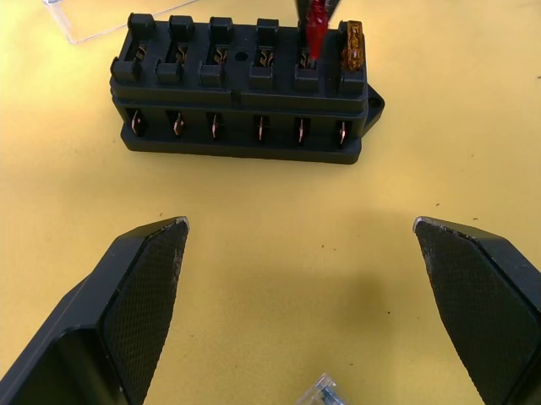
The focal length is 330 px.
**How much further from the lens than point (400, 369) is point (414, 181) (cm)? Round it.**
3 centimeters

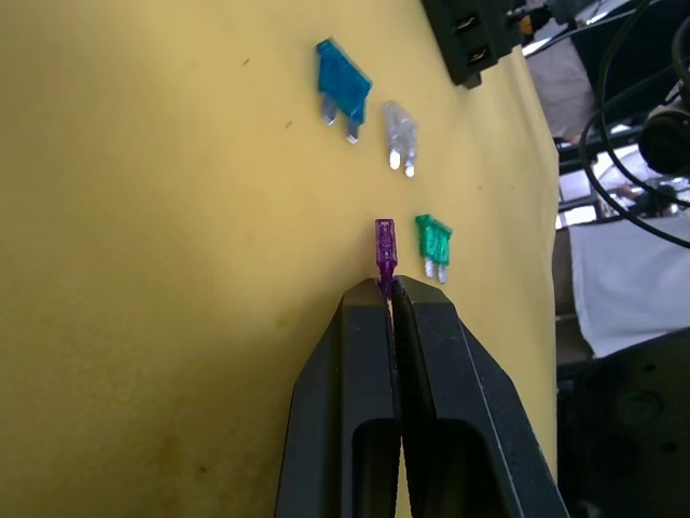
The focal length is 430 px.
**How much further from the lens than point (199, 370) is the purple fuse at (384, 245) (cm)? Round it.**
4 centimeters

